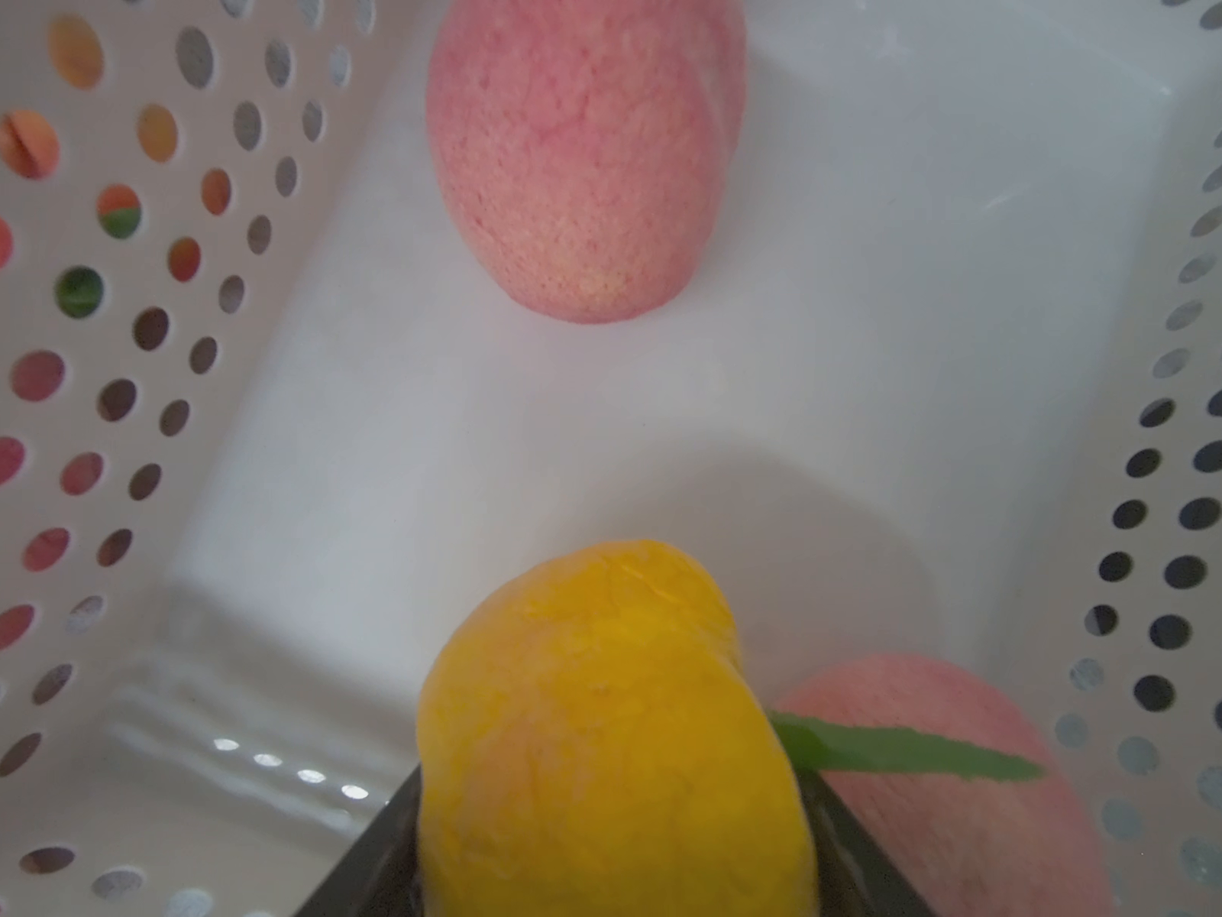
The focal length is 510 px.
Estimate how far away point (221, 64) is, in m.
0.10
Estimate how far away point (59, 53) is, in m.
0.08
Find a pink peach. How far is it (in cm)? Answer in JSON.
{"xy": [584, 100], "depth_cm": 8.7}
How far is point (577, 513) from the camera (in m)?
0.15
